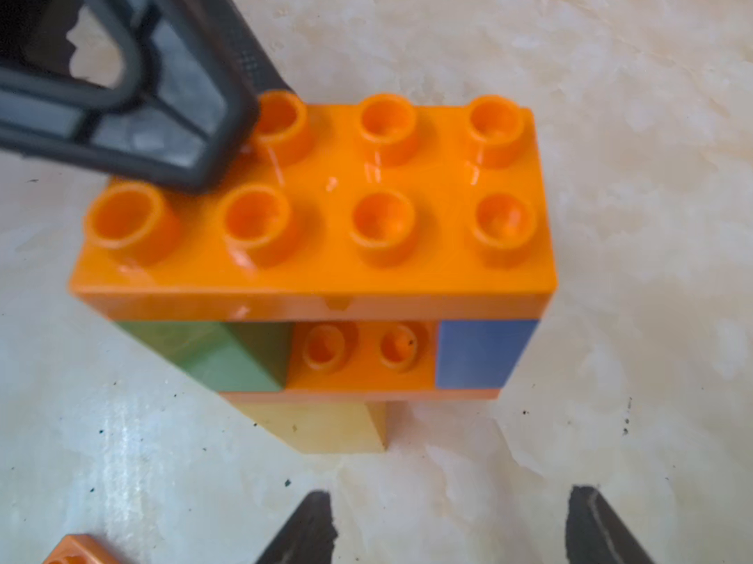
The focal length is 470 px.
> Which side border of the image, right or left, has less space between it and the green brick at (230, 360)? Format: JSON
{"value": "left"}
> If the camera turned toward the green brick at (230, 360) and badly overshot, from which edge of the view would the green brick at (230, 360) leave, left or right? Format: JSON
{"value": "right"}
